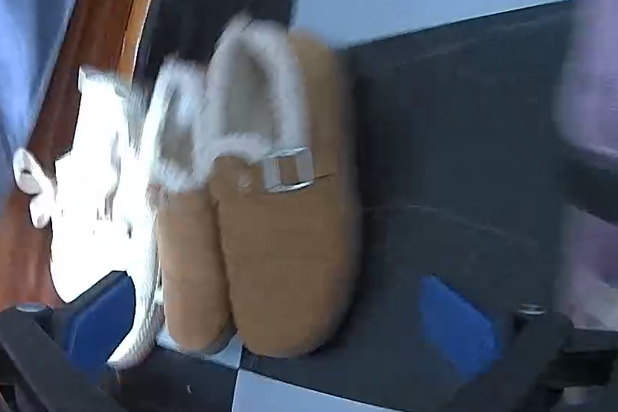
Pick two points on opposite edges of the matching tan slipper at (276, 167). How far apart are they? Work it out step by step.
Actual size ~ 24.0 cm
Edge pixels: (263, 22), (294, 355)
Apparent size = sqrt((294 - 263)**2 + (355 - 22)**2) = 334 px
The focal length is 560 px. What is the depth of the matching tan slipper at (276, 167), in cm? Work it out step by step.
Depth = focal length * actual size / apparent size = 560 * 24.0 / 334 = 40.2 cm
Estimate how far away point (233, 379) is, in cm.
42.5
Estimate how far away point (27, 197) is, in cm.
64.7
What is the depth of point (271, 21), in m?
0.532
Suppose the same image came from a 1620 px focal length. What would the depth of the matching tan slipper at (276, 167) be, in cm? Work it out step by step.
Depth = focal length * actual size / apparent size = 1620 * 24.0 / 334 = 116.4 cm
